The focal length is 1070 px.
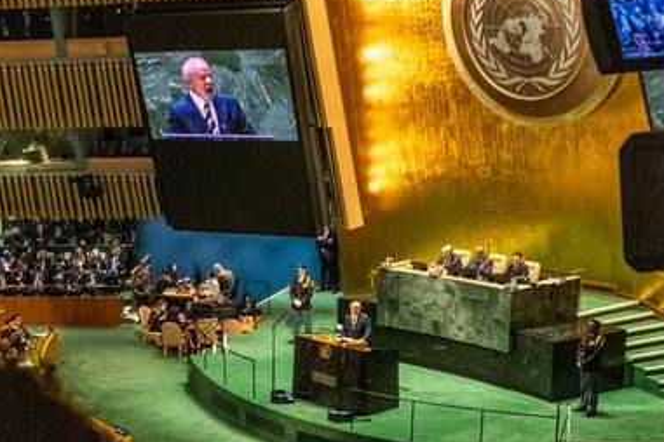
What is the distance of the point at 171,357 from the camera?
1717 centimetres

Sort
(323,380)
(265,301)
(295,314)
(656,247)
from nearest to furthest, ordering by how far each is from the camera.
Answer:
(656,247)
(323,380)
(295,314)
(265,301)

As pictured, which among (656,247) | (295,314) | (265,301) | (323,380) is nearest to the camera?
(656,247)

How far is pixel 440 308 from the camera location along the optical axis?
14586mm

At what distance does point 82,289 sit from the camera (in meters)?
19.5

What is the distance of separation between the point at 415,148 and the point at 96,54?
17.4 feet

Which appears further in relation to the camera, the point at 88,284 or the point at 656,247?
the point at 88,284

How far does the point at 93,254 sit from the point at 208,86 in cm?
653

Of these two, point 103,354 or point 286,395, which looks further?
point 103,354

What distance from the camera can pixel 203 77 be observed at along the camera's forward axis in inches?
570

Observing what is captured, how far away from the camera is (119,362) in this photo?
55.3 feet

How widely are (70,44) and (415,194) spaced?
6018 millimetres

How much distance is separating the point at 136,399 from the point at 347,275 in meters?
4.97

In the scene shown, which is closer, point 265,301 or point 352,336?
point 352,336

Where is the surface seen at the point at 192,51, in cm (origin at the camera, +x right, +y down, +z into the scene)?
(-189, -229, 1447)

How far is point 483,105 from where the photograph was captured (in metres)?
16.1

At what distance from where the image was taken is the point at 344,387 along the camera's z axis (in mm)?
12948

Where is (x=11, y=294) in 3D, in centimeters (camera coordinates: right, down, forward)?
(-589, 135, 1922)

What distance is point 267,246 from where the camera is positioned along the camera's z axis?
1977 centimetres

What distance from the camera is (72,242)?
20.4m

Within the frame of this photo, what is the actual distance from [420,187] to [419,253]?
106cm

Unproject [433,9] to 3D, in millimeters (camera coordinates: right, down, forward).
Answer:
(1486, -3150, 16360)

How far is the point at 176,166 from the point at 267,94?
6.52 feet
